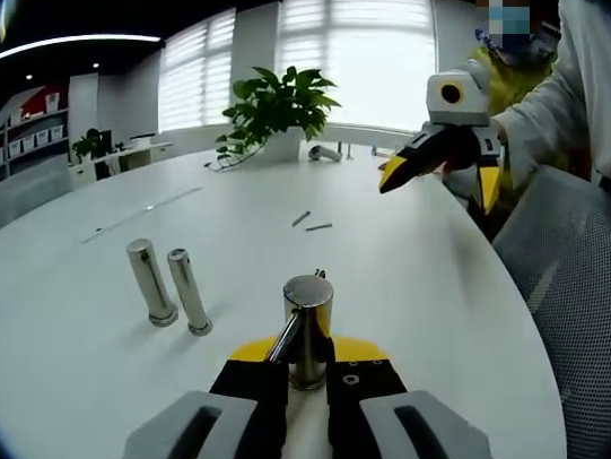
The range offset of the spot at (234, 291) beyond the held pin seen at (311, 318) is 10.6 cm.
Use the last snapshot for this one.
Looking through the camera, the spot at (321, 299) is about 8.7 cm away.
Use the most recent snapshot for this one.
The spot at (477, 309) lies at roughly 16.7 cm from the camera.
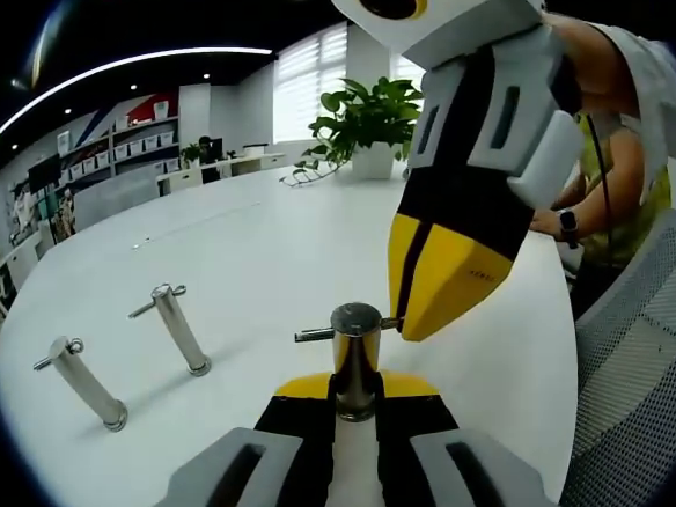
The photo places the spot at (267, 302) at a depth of 19.9 cm.
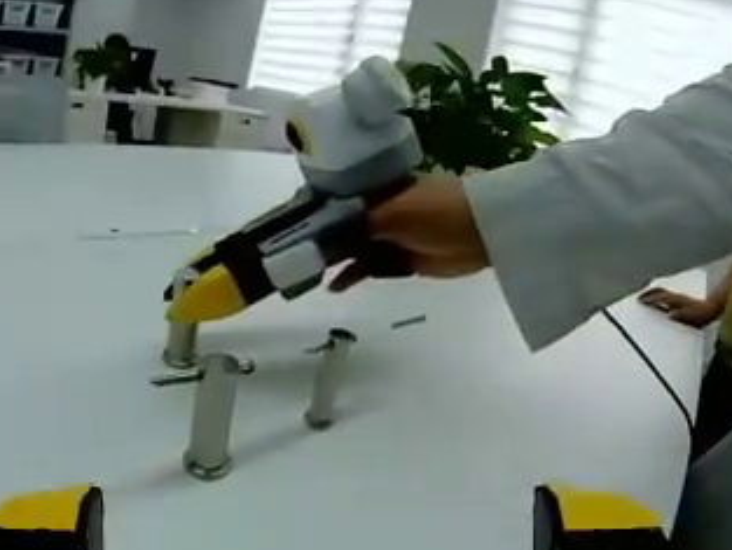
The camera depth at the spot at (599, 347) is 54.4 cm.
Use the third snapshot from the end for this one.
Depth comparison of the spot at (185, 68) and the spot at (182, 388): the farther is the spot at (185, 68).
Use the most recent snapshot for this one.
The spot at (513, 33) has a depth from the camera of 249.1 cm.
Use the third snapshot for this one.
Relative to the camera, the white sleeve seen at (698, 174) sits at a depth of 25.3 cm.
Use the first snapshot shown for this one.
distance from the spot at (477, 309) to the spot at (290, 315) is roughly 18.5 cm
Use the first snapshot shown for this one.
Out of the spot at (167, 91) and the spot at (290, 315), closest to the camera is the spot at (290, 315).
